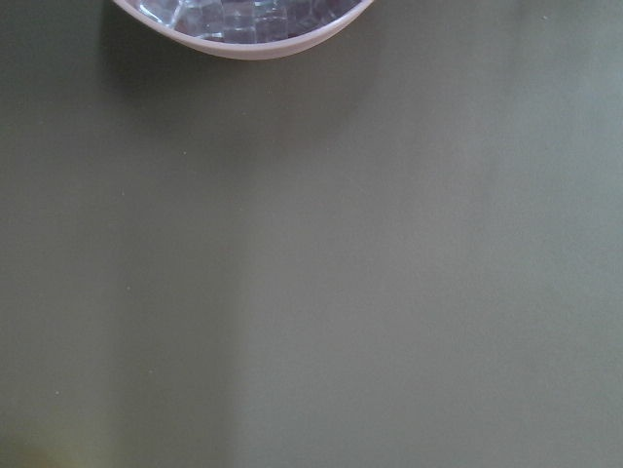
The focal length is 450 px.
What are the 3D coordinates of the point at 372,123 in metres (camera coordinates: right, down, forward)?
(0.044, -0.080, 0.330)

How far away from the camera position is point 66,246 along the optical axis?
0.33m

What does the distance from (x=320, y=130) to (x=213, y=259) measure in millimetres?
123

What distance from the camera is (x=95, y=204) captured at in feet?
1.07

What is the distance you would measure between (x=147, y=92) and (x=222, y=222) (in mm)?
108

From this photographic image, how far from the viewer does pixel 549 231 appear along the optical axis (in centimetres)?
33.8

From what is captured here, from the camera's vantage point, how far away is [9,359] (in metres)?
0.33

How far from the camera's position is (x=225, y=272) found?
13.07 inches

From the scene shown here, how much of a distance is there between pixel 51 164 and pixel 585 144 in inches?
15.46

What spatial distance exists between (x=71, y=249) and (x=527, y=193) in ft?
1.11

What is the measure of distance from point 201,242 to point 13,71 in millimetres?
180

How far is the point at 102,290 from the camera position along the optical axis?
33.0 cm

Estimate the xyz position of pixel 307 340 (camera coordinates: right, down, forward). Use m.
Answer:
(-0.004, 0.081, 0.336)

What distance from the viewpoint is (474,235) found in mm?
336

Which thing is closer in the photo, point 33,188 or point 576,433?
point 33,188

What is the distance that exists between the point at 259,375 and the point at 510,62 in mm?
297

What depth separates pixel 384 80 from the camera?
329 millimetres

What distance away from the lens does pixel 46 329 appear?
0.33 metres

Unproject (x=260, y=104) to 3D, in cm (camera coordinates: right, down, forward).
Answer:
(-3.8, -9.3, 32.7)
